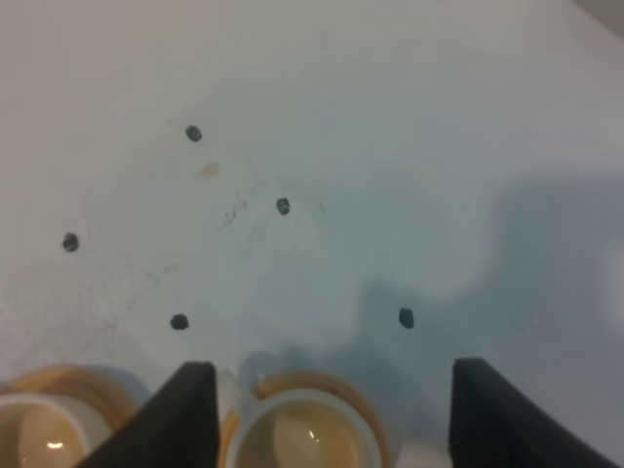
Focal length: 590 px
Prompt: does the camera sit more than 20 centimetres from the spot at x=389, y=152
Options: Yes | No
Response: Yes

Prompt: At what distance from the camera does the spot at x=516, y=254 appear?
Options: 46.7 centimetres | 28.7 centimetres
Response: 28.7 centimetres

Prompt: Tell me how far into the scene the spot at x=391, y=115 sits, measured from the camera.
Options: 18.1 centimetres | 30.0 centimetres | 49.5 centimetres
Response: 30.0 centimetres

Prompt: The spot at x=297, y=119 is how far from the camera?
Options: 20.2 centimetres | 29.2 centimetres | 9.6 centimetres | 13.9 centimetres
Response: 29.2 centimetres

